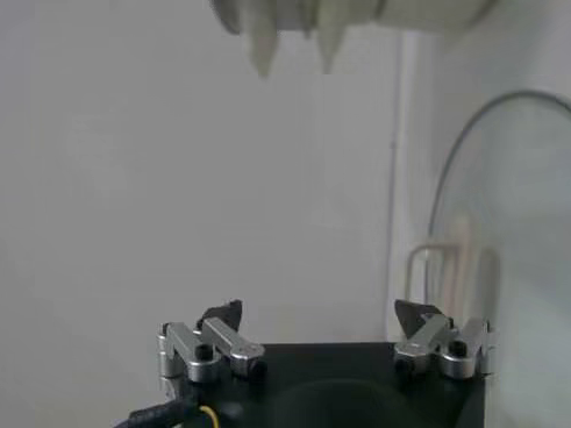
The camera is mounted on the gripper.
quick check: the surface at 450,21 or the surface at 272,295 closer to cam? surface at 450,21
In this image, which is closer: the surface at 444,166 or the surface at 8,72? surface at 444,166
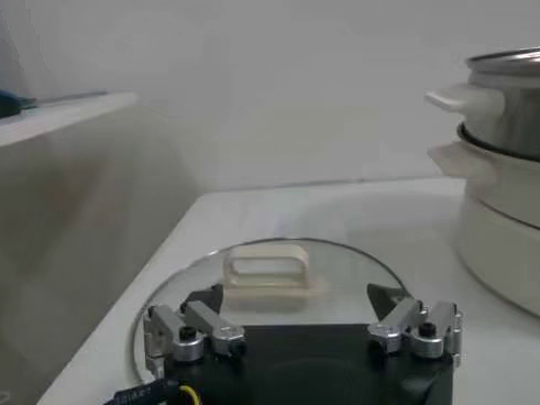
quick check: the surface at 155,152 or the surface at 227,345 closer to cam? surface at 227,345
In this image, which is closer: the surface at 206,250 or the surface at 403,104? surface at 206,250
